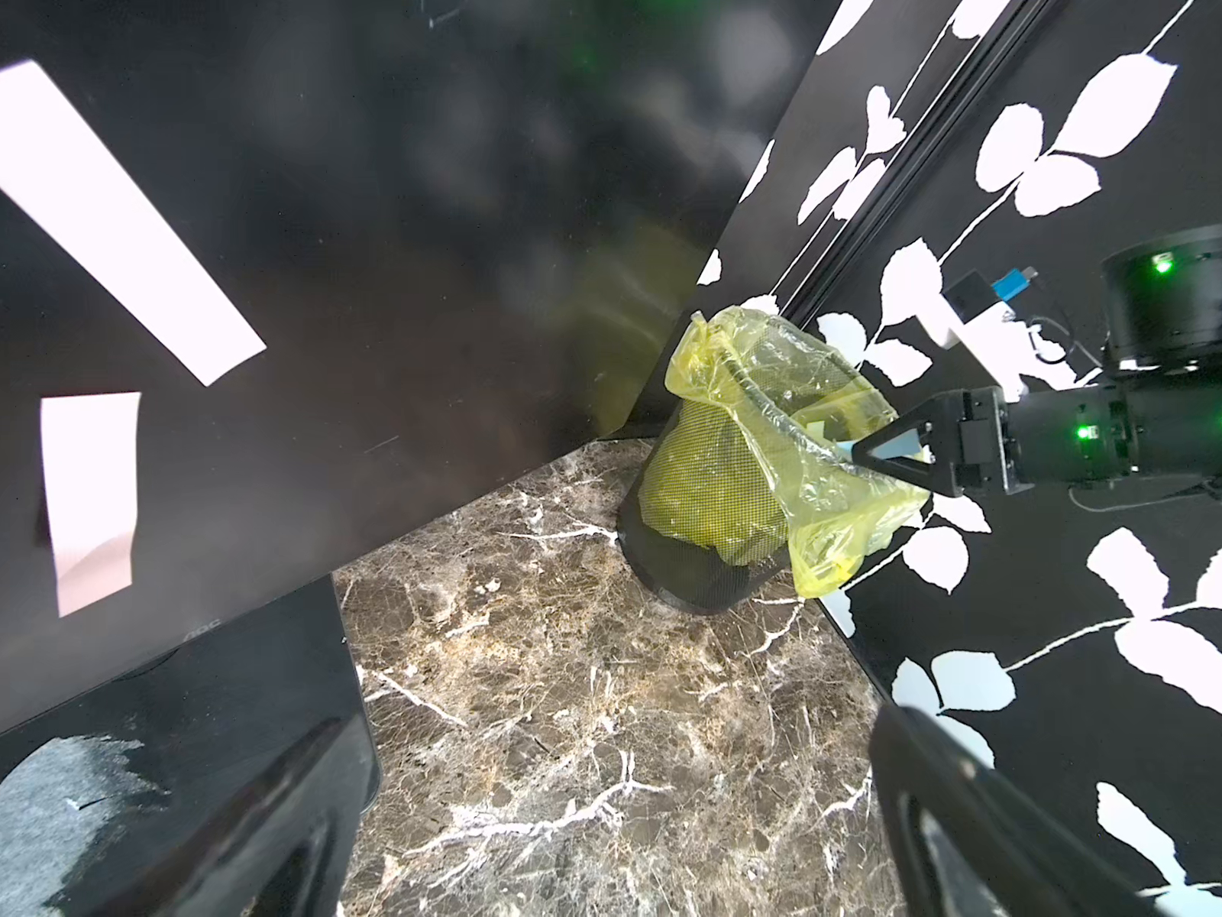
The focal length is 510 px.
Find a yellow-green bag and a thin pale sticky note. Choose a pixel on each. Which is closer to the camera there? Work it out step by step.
Yellow-green bag: pixel (751, 485), depth ≈ 48.0 cm
Thin pale sticky note: pixel (2, 116), depth ≈ 9.6 cm
Comparison: 9.6 < 48.0
Closer to the camera: thin pale sticky note
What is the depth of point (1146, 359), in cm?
28.2
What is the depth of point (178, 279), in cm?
13.4
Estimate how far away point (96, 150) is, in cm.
10.8
